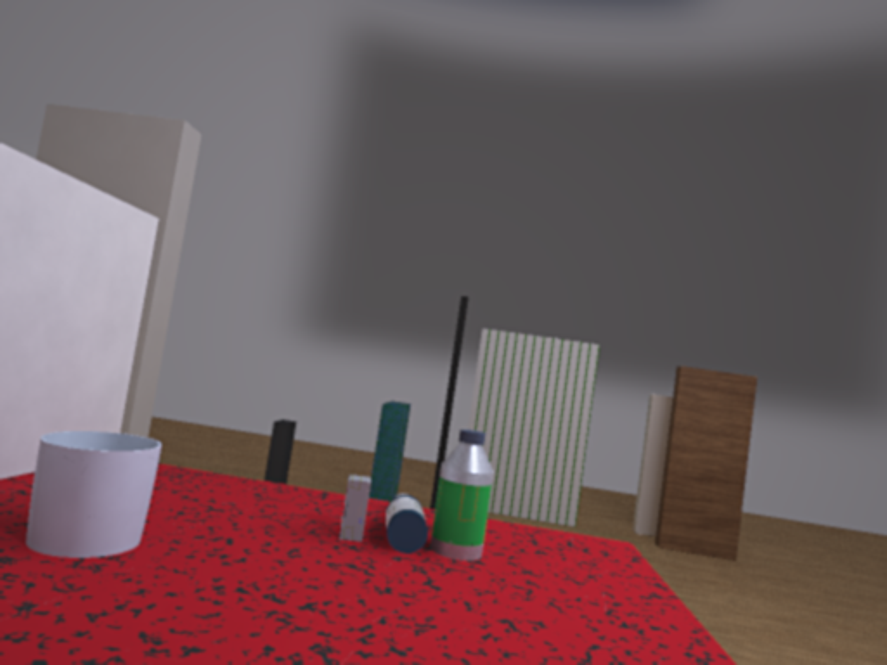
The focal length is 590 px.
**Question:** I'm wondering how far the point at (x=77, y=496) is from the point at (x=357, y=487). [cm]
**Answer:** 26.8

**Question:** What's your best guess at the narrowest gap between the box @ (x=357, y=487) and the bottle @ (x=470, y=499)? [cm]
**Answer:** 7.7

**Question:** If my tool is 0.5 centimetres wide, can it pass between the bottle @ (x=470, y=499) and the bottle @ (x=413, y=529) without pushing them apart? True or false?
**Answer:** true

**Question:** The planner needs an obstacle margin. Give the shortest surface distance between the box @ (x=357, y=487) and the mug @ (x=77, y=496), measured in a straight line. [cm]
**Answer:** 19.4

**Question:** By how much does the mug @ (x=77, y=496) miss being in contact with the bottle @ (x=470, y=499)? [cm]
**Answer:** 29.2

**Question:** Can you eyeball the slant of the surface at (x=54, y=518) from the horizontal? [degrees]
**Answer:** 87

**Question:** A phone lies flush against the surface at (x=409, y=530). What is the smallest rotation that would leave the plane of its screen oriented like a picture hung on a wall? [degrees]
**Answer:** 0

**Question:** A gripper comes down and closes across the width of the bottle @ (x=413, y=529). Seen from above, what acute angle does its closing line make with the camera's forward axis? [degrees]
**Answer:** 83

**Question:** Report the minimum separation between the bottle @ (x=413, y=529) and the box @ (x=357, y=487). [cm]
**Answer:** 2.5

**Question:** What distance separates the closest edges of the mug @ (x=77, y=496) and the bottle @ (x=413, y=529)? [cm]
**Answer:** 23.7

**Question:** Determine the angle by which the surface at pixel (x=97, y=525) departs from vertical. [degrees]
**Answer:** 3

